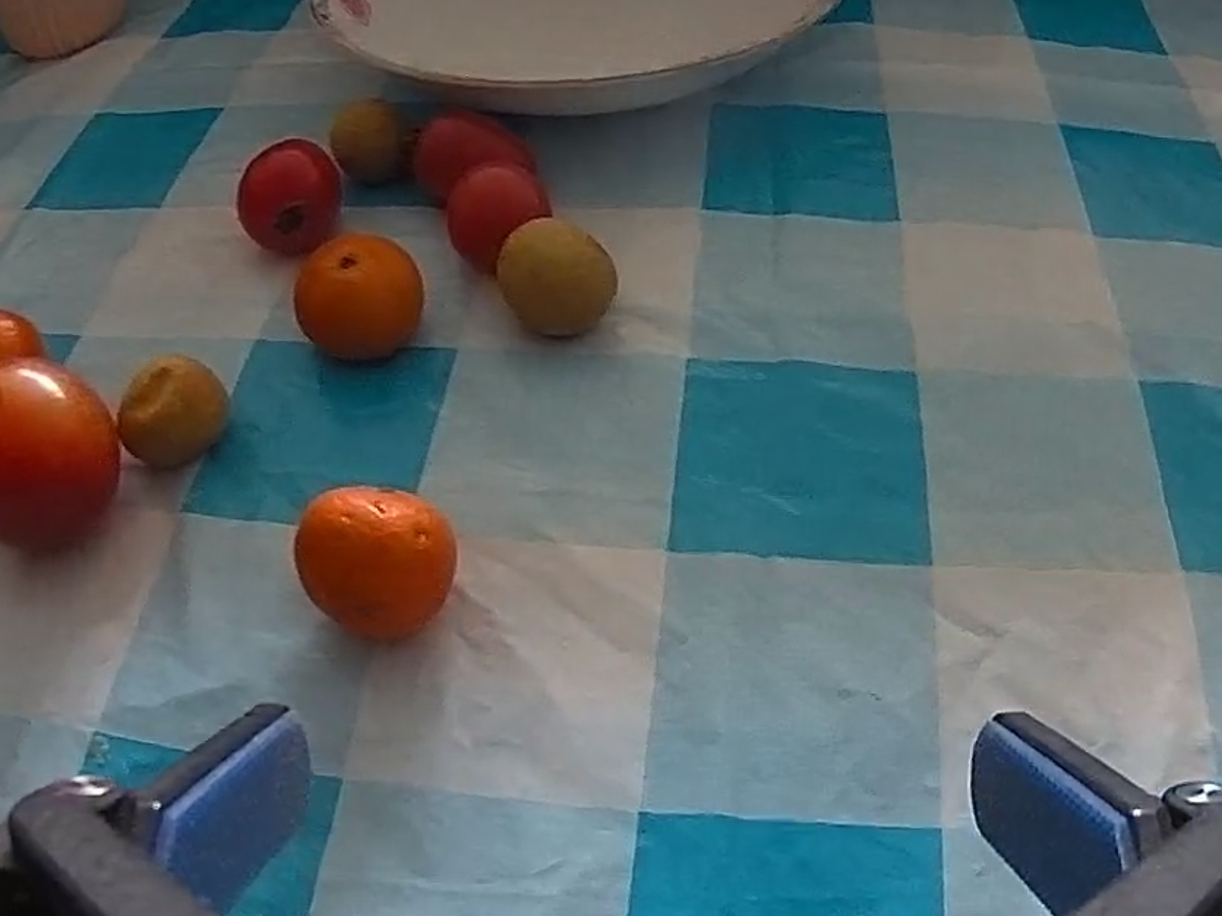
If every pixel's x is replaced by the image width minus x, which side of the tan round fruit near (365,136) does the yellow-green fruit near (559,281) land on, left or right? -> left
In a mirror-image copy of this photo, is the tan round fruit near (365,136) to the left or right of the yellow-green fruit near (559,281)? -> right
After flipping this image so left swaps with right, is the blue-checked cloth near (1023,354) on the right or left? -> left
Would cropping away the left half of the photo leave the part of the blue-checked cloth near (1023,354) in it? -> yes
